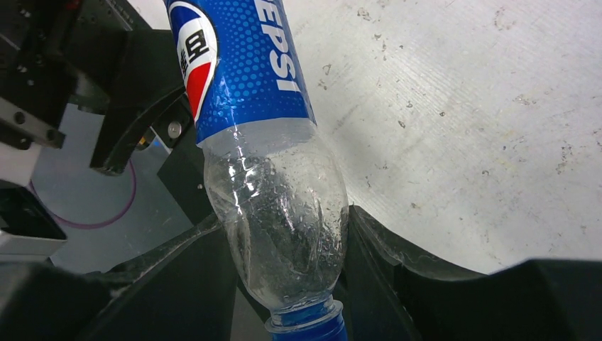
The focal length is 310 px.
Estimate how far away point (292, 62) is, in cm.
12.6
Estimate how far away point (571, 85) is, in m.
0.295
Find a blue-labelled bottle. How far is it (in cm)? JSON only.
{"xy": [273, 177], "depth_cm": 10.8}
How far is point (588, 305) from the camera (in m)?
0.031
